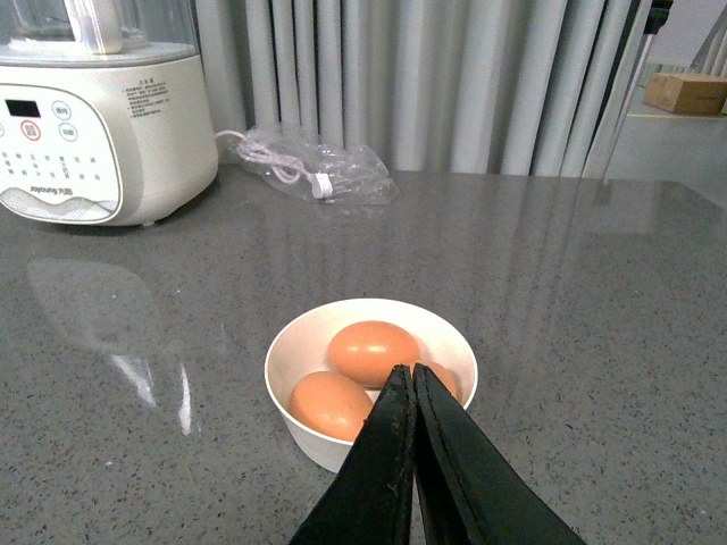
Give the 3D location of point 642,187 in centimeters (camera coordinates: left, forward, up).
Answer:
(-40.2, 64.9, 13.1)

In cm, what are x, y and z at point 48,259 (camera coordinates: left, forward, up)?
(31.2, 44.2, 1.9)

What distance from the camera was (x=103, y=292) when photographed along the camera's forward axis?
1.297 ft

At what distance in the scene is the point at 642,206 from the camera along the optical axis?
0.592 meters

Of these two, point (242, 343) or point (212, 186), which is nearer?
point (242, 343)

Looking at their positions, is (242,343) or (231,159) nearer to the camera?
(242,343)

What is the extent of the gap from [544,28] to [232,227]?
0.477 meters

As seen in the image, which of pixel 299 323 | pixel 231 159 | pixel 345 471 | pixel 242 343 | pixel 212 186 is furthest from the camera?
pixel 231 159

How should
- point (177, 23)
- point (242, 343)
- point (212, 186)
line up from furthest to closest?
point (212, 186) → point (177, 23) → point (242, 343)

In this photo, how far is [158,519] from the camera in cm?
22.3

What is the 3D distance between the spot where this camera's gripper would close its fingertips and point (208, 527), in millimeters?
178

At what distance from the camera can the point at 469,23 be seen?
23.88 inches

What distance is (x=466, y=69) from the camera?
2.086ft

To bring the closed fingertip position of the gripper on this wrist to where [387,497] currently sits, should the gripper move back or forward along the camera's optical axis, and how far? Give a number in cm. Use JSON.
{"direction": "back", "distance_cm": 3.8}

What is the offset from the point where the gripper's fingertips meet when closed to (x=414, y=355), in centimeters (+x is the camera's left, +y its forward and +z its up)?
(-2.2, 17.4, -2.5)

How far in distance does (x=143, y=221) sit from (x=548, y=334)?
0.421m

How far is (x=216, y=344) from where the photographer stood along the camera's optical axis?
1.109 ft

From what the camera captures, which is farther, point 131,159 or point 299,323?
point 131,159

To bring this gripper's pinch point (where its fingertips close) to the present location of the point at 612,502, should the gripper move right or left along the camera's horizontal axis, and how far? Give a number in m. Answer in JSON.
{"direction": "right", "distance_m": 0.123}

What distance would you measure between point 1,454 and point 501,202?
552 millimetres

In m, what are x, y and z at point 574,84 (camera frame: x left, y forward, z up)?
(-0.291, 0.622, 0.269)

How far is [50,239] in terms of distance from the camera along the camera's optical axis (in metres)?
0.479

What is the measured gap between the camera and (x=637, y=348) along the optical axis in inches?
13.55

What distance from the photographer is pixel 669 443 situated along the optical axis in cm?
26.8

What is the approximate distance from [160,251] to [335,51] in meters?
0.358

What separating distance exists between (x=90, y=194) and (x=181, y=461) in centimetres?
31.3

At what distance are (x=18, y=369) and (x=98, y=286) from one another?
0.107 m
